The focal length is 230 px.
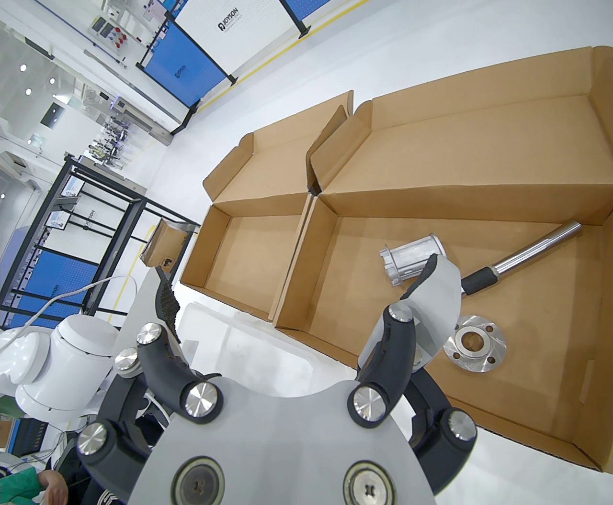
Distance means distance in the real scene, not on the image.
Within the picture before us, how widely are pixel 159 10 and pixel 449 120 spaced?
14.223 ft

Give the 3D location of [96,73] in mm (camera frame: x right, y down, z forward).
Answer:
(-2641, -2292, 2843)

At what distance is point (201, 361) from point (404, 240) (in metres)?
0.463

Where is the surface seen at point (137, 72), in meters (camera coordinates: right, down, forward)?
(-2.301, -2.529, 3.206)

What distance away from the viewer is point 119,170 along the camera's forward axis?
13.890 feet

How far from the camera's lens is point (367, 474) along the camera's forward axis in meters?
0.045

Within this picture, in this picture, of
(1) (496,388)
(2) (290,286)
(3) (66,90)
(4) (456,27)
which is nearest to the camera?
(1) (496,388)

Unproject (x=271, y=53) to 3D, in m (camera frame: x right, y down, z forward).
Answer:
(-0.295, -2.411, 2.791)

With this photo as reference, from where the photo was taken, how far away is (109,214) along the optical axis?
3721 millimetres

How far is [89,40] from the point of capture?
263.7cm

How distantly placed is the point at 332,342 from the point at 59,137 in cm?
588.7

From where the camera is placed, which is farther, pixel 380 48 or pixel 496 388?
pixel 380 48

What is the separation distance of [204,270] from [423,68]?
1611 mm

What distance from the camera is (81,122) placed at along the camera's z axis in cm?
396.9

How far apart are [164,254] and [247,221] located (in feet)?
3.678

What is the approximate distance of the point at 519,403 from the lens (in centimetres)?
18.7

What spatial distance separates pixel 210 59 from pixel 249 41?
65.5 centimetres

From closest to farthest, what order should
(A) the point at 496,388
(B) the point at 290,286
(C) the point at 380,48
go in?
(A) the point at 496,388, (B) the point at 290,286, (C) the point at 380,48

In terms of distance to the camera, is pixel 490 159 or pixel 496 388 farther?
pixel 490 159

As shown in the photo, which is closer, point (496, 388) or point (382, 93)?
point (496, 388)

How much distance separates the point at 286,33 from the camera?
2635mm

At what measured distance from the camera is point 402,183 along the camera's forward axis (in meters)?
0.279

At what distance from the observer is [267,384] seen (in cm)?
36.8
